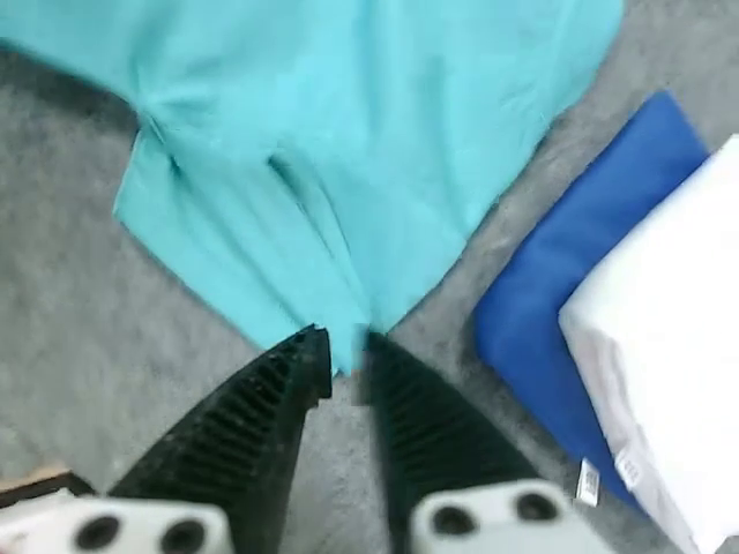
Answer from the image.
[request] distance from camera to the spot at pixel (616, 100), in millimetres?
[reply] Estimated at 245 mm.
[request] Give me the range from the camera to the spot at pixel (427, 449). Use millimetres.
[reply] It's about 92 mm away.
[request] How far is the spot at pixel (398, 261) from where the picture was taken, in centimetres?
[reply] I'd say 23.1 cm.
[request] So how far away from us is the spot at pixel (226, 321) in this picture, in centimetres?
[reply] 21.7 cm or so.
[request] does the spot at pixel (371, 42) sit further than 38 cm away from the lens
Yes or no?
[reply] No
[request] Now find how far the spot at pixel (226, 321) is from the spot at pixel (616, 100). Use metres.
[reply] I get 0.202 m.
